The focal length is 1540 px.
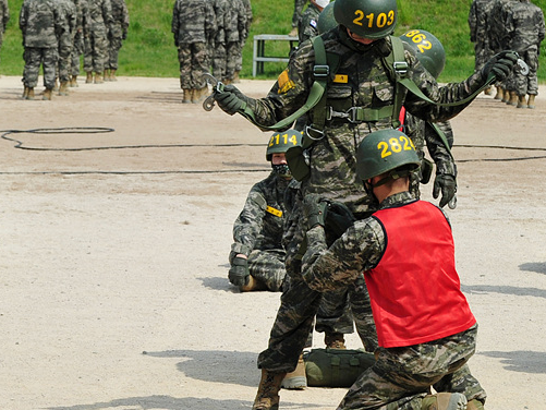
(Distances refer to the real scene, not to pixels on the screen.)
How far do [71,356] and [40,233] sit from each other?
4.63m

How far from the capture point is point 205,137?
21807mm

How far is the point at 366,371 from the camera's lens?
7641 millimetres

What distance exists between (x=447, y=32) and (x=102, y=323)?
94.1ft

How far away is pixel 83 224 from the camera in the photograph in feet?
47.6

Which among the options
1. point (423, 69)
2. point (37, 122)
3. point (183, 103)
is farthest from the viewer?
point (183, 103)

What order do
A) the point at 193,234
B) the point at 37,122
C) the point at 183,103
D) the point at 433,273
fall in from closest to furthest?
the point at 433,273, the point at 193,234, the point at 37,122, the point at 183,103

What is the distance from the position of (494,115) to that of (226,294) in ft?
50.4

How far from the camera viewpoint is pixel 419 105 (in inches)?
341

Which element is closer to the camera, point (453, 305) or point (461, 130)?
point (453, 305)

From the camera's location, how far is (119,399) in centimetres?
836

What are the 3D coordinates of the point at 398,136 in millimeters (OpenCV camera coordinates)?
(595, -325, 7363)

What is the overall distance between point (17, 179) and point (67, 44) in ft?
37.7

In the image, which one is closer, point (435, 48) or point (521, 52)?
point (435, 48)

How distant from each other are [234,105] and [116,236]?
591cm

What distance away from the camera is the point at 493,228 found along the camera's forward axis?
48.5 feet

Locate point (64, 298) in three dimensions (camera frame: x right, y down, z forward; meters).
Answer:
(-1.52, 0.68, 11.16)

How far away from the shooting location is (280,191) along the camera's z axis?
1125 centimetres

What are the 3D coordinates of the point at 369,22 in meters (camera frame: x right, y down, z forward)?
(0.51, -0.95, 8.05)

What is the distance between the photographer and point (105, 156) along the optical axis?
1947cm

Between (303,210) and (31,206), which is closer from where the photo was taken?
(303,210)

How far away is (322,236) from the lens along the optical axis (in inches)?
314

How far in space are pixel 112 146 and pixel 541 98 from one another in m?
12.3
